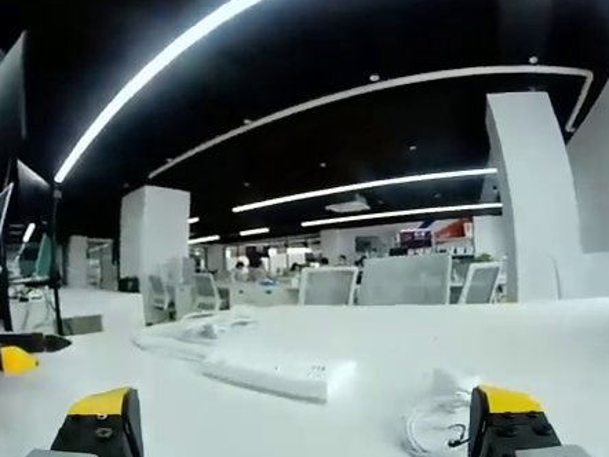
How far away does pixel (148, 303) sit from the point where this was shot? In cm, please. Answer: About 407 centimetres.
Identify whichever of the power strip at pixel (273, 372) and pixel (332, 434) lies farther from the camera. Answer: The power strip at pixel (273, 372), it's more distant.
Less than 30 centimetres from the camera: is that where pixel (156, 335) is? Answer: no
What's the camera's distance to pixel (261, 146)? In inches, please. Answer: Looks like 157 inches.
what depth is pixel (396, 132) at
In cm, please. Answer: Depth: 353 centimetres.
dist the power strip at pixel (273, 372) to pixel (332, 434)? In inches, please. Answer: It's about 5 inches.
